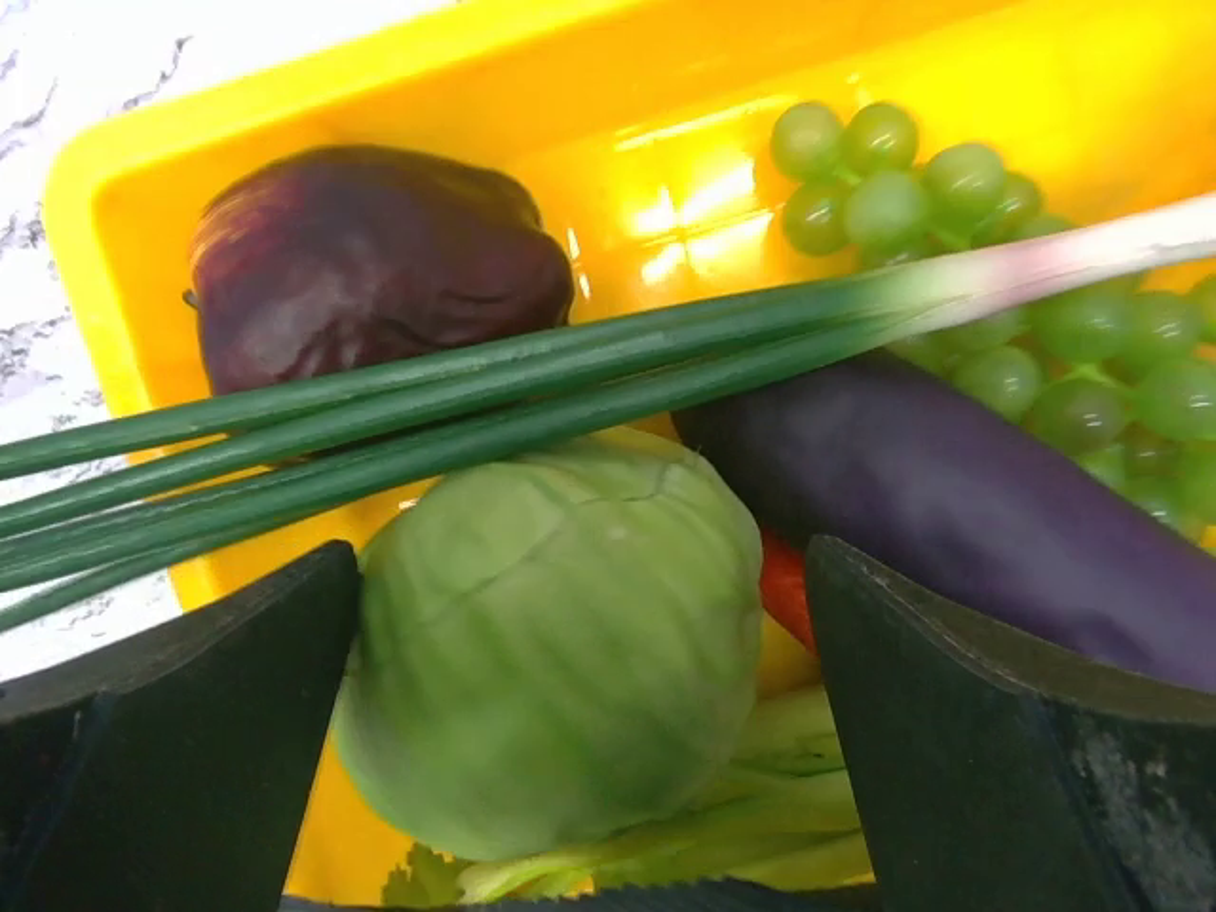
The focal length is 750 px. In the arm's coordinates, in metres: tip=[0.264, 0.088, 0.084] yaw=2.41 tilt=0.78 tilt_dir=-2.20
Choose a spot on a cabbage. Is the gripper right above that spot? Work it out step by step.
Cabbage: at (551, 646)
Spot straight below the gripper: (582, 558)
Offset right in the picture ≈ -0.001 m
Offset up in the picture ≈ -0.008 m
Picture right, in the arm's axes = (cos(yaw), sin(yaw)) = (cos(2.41), sin(2.41)) = (-0.744, 0.668)
Picture up, in the arm's axes = (-sin(yaw), cos(yaw)) = (-0.668, -0.744)
Move = offset right × picture right + offset up × picture up = -0.001 × (-0.744, 0.668) + (-0.008) × (-0.668, -0.744) = (0.006, 0.005) m
Goal = tip + move = (0.264, 0.088) + (0.006, 0.005) = (0.270, 0.093) m
Length of the move = √(0.006² + 0.005²) = 0.008 m
Lined up (within 0.02 m)? 0.008 < 0.02, so yes
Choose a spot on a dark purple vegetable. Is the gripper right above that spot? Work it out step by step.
Dark purple vegetable: at (371, 268)
Spot straight below the gripper: (582, 558)
Offset right in the picture ≈ -0.041 m
Offset up in the picture ≈ 0.057 m
Picture right, in the arm's axes = (cos(yaw), sin(yaw)) = (cos(2.41), sin(2.41)) = (-0.744, 0.668)
Picture up, in the arm's axes = (-sin(yaw), cos(yaw)) = (-0.668, -0.744)
Move = offset right × picture right + offset up × picture up = -0.041 × (-0.744, 0.668) + 0.057 × (-0.668, -0.744) = (-0.008, -0.070) m
Goal = tip + move = (0.264, 0.088) + (-0.008, -0.070) = (0.256, 0.018) m
Length of the move = √((-0.008)² + (-0.070)²) = 0.070 m
Lined up (within 0.02 m)? 0.070 ≥ 0.02, so no
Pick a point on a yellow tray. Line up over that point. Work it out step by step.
Yellow tray: at (570, 86)
Spot straight below the gripper: (582, 558)
Offset right in the picture ≈ -0.005 m
Offset up in the picture ≈ 0.102 m
Picture right, in the arm's axes = (cos(yaw), sin(yaw)) = (cos(2.41), sin(2.41)) = (-0.744, 0.668)
Picture up, in the arm's axes = (-sin(yaw), cos(yaw)) = (-0.668, -0.744)
Move = offset right × picture right + offset up × picture up = -0.005 × (-0.744, 0.668) + 0.102 × (-0.668, -0.744) = (-0.064, -0.079) m
Goal = tip + move = (0.264, 0.088) + (-0.064, -0.079) = (0.200, 0.009) m
Length of the move = √((-0.064)² + (-0.079)²) = 0.102 m
Already lined up (within 0.02 m)? 0.102 ≥ 0.02, so no
